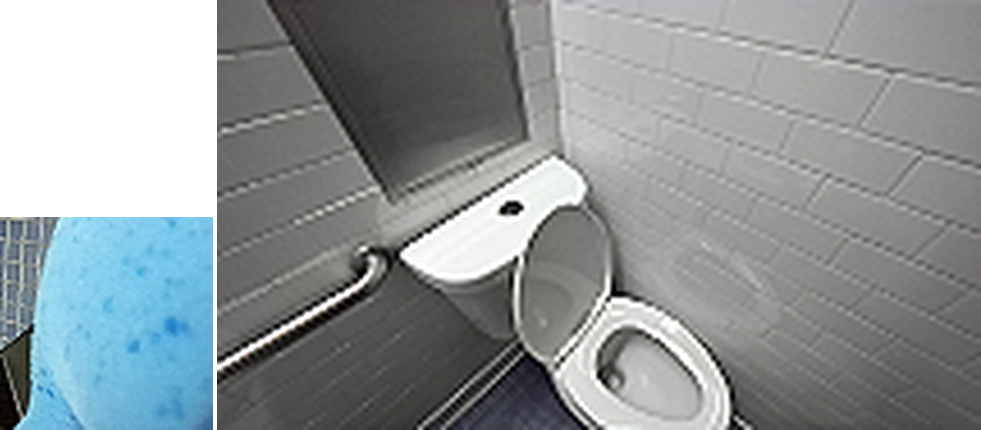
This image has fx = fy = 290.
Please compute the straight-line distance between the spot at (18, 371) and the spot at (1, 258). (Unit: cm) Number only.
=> 38.5
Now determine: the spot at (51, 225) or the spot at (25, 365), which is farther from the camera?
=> spot at (51, 225)
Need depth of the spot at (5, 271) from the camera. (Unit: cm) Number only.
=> 71.7
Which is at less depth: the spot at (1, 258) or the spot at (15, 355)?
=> spot at (15, 355)
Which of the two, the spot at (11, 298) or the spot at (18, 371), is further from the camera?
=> spot at (11, 298)
